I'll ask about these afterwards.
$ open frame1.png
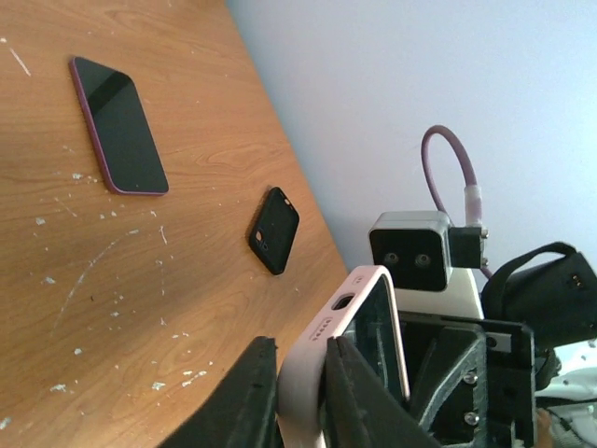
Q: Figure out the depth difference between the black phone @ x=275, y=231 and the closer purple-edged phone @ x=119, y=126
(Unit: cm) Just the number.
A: 19.4
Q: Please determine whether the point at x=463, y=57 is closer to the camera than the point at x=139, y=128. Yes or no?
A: No.
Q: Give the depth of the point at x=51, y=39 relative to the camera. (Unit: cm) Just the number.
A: 34.3
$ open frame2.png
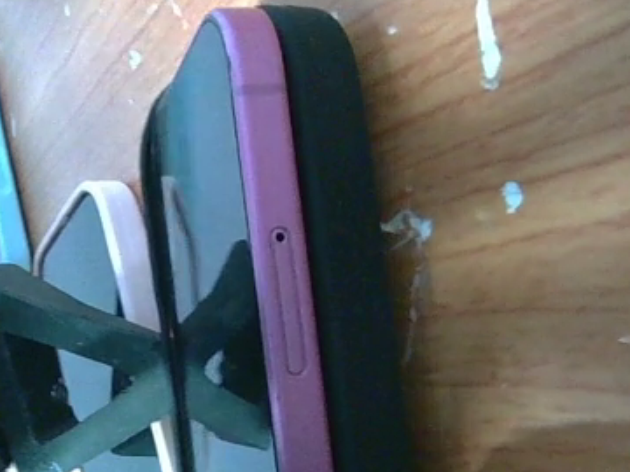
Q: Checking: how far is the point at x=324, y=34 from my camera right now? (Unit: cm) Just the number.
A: 10.3
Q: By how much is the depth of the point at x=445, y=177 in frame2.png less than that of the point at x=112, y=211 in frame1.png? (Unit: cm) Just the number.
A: 23.5
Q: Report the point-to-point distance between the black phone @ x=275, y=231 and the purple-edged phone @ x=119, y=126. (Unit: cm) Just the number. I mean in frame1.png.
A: 26.6
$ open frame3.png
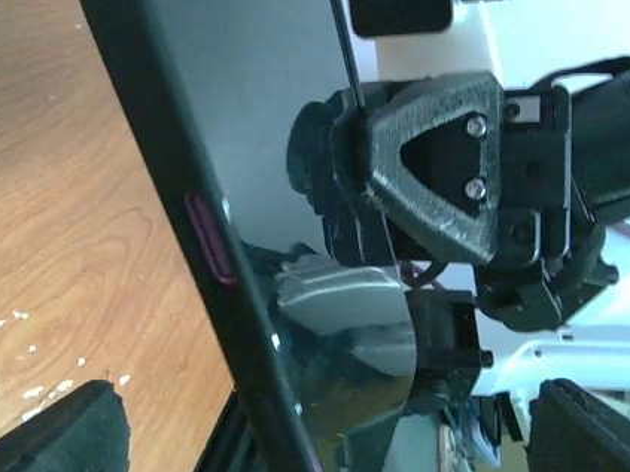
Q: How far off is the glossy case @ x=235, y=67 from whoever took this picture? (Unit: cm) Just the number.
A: 9.6
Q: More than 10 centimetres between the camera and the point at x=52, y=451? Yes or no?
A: No.
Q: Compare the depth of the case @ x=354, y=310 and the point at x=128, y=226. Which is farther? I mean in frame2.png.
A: point at x=128, y=226
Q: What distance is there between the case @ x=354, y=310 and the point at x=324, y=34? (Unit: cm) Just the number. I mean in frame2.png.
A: 4.0
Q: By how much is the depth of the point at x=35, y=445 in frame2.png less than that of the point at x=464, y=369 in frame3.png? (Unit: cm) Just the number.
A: 23.9
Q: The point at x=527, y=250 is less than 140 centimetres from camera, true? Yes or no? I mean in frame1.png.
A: Yes.
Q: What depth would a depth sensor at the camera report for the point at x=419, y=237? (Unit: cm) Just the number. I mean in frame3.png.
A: 18.0
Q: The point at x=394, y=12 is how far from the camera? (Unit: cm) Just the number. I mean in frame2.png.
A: 10.3
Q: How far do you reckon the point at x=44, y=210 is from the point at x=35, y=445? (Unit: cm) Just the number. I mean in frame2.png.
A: 12.6
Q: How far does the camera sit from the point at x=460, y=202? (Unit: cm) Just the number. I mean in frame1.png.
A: 69.1
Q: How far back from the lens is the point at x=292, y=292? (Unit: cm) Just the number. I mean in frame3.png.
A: 11.3
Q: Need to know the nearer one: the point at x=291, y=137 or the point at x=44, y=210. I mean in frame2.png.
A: point at x=291, y=137
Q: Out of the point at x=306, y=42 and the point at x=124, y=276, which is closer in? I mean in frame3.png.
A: point at x=306, y=42
